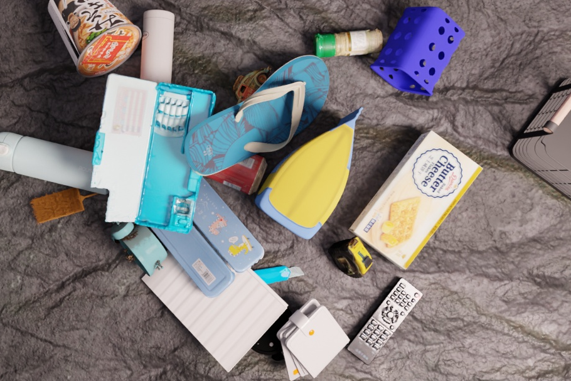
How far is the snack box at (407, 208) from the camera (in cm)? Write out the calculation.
Edge pixels: (454, 147), (376, 250)
Physical span parallel to the image plane ≈ 21.2 cm
Span in the image = √((454 - 376)² + (250 - 147)²) = 129 px
Focal length ≈ 580 px
Depth = focal length × physical span / span in the image = 580 × 21.2 / 129 = 95.3 cm
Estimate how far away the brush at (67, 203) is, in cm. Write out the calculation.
Edge pixels: (33, 212), (97, 194)
Physical span parallel to the image plane ≈ 11.4 cm
Span in the image = √((97 - 33)² + (212 - 194)²) = 66 px
Depth = focal length × physical span / span in the image = 580 × 11.4 / 66 = 100.2 cm
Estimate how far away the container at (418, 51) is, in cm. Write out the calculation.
Edge pixels: (444, 11), (396, 89)
Physical span parallel to the image plane ≈ 14.6 cm
Span in the image = √((444 - 396)² + (89 - 11)²) = 92 px
Depth = focal length × physical span / span in the image = 580 × 14.6 / 92 = 92.0 cm
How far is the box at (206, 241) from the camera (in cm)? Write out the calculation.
Edge pixels: (199, 183), (263, 257)
Physical span parallel to the image plane ≈ 16.0 cm
Span in the image = √((263 - 199)² + (257 - 183)²) = 98 px
Depth = focal length × physical span / span in the image = 580 × 16.0 / 98 = 94.7 cm
